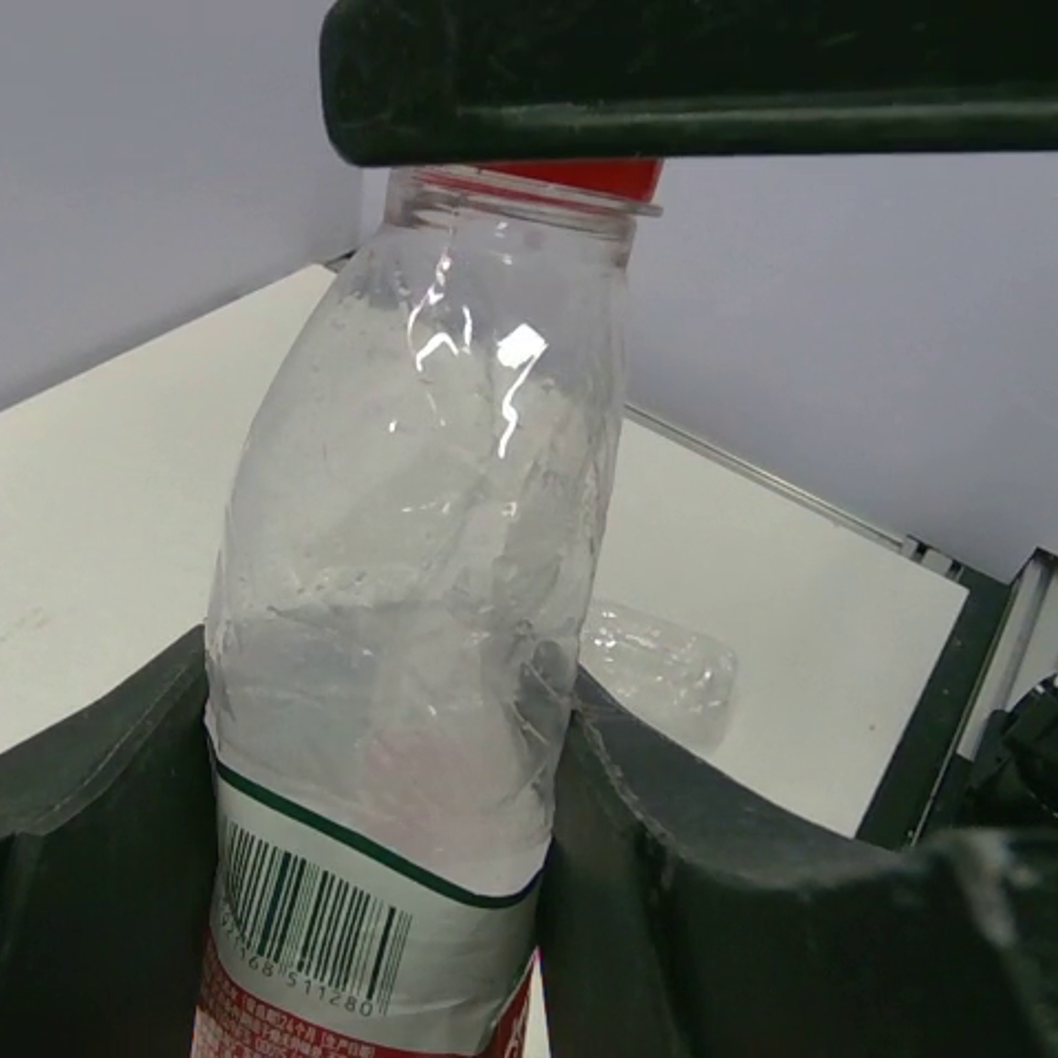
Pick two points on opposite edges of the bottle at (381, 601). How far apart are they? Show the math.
True span ≈ 4.2 cm
Endpoints: (217, 575), (578, 633)
Span in the image = √((578 - 217)² + (633 - 575)²) = 366 px
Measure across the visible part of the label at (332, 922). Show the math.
True span ≈ 3.8 cm
Endpoints: (212, 911), (530, 941)
Span in the image = √((530 - 212)² + (941 - 911)²) = 319 px
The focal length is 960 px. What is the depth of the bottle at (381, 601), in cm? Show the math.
Distance from the camera = focal length · true span / span in the image = 960 · 4.2 / 366 = 11.0 cm
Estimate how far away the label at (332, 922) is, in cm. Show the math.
Distance from the camera = focal length · true span / span in the image = 960 · 3.8 / 319 = 11.4 cm
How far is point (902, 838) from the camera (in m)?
0.586
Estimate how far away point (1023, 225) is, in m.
0.675
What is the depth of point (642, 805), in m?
0.081
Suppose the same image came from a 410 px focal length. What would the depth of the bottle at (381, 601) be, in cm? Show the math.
Distance from the camera = focal length · true span / span in the image = 410 · 4.2 / 366 = 4.7 cm
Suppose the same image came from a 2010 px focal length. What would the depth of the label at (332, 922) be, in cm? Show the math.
Distance from the camera = focal length · true span / span in the image = 2010 · 3.8 / 319 = 23.9 cm
